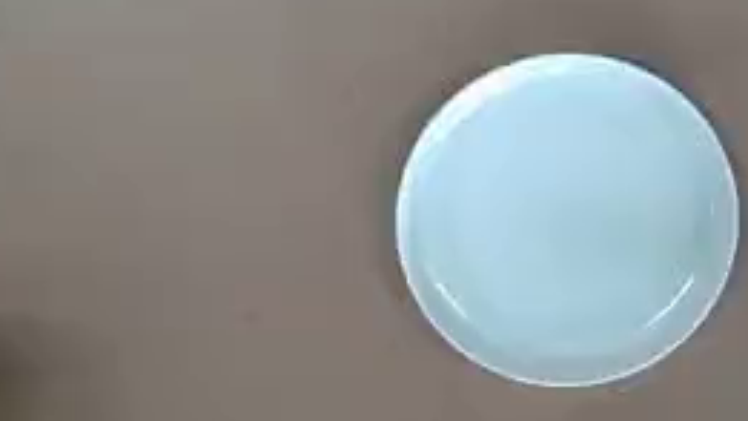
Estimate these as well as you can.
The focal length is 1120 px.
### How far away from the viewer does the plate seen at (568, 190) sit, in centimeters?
About 61 cm from the camera.

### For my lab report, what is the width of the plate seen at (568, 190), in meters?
0.19 m or so.

